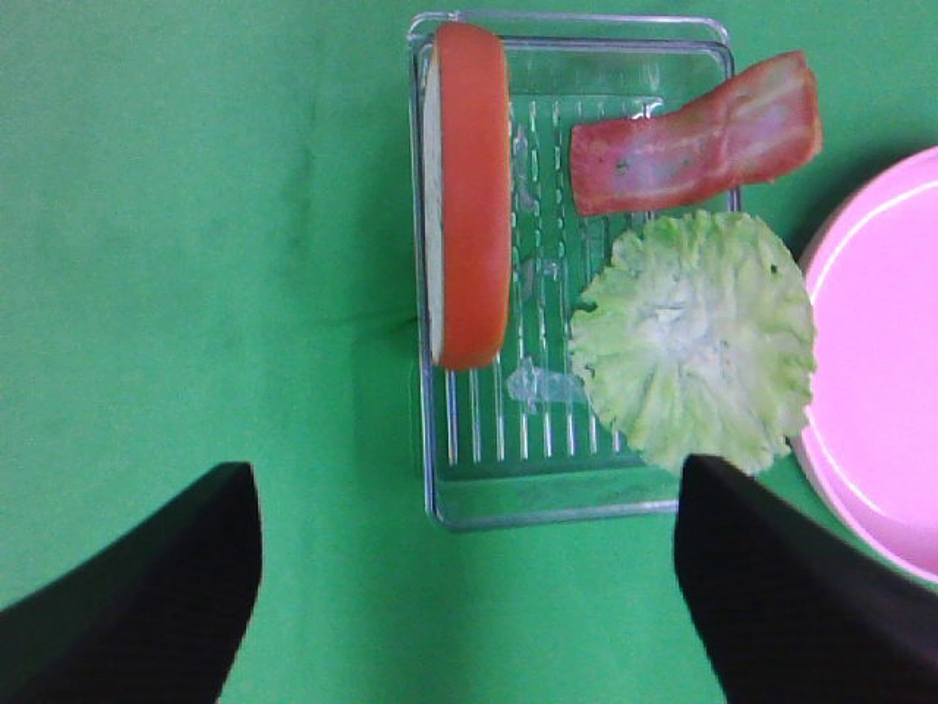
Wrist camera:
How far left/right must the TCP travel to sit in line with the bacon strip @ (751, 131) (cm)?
11.6 centimetres right.

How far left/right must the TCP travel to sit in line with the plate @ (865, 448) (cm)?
19.4 centimetres right.

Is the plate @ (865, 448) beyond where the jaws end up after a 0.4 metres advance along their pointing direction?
No.

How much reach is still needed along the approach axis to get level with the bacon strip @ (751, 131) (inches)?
7.6 inches.

